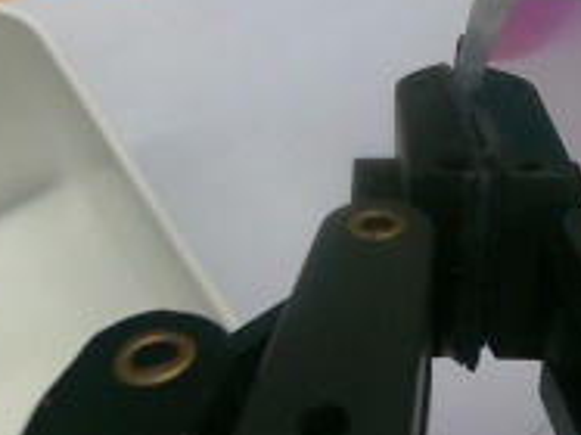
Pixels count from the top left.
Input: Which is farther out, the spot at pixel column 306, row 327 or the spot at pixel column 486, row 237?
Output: The spot at pixel column 486, row 237
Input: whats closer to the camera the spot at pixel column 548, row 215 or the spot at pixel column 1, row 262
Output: The spot at pixel column 548, row 215
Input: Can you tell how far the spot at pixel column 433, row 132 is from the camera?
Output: 98 millimetres
